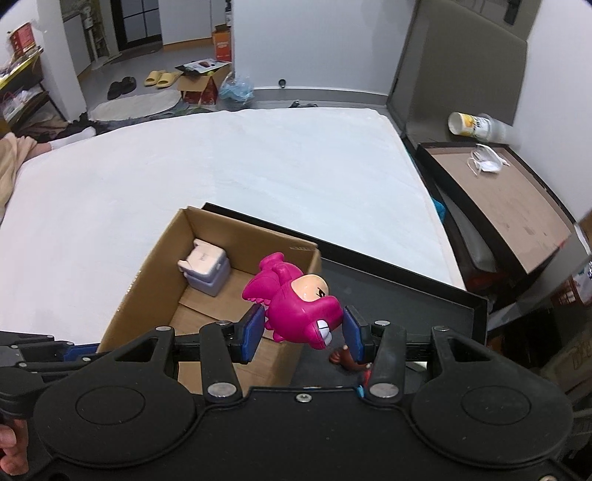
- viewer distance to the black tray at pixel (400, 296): 13.2 inches
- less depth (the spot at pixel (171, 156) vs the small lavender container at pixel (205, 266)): the small lavender container at pixel (205, 266)
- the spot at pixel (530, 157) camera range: 23.6 inches
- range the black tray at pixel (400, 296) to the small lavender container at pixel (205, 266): 9.4 inches
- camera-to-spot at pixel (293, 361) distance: 9.4 inches
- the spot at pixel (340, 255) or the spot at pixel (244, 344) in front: the spot at pixel (244, 344)
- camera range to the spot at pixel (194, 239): 11.7 inches
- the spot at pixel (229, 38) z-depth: 58.8 inches
